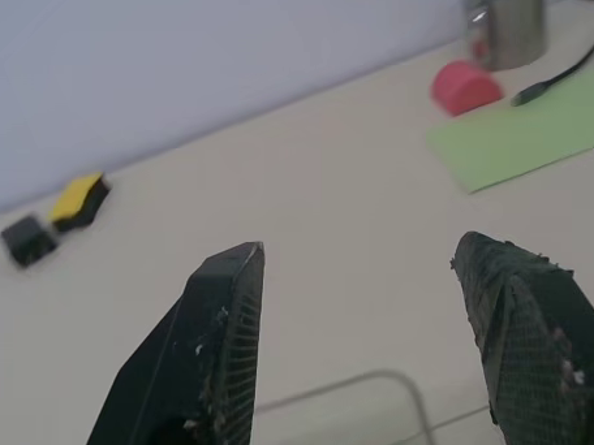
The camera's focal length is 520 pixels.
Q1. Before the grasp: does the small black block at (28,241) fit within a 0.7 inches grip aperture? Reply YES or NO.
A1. NO

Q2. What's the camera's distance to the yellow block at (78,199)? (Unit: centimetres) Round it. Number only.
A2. 53

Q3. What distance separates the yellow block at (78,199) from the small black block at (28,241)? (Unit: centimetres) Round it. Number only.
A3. 7

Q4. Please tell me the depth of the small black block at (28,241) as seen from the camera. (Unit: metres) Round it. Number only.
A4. 0.49

